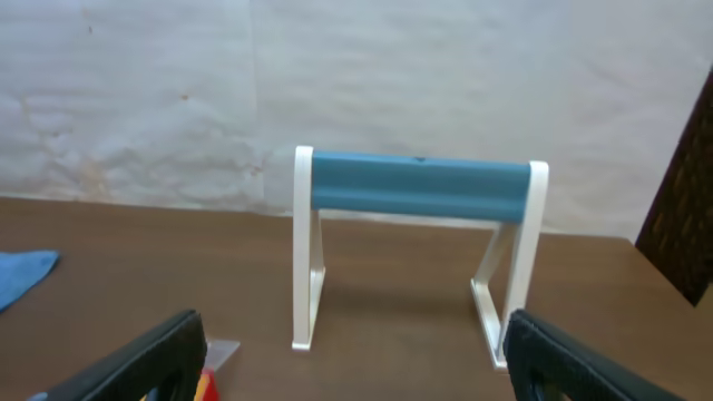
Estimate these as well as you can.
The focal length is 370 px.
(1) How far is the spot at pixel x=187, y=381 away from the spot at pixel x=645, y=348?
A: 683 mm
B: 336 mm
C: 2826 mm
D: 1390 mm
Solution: A
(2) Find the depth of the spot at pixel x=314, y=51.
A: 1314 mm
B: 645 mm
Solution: B
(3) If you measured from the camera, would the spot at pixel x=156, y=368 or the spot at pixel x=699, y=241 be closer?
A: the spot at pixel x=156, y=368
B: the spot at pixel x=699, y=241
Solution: A
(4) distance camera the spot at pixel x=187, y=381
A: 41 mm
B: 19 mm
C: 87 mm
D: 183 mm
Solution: C
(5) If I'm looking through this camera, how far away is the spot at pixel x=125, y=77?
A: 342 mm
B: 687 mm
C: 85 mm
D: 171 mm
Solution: B
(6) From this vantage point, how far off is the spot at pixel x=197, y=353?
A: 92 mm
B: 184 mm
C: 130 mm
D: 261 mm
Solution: A
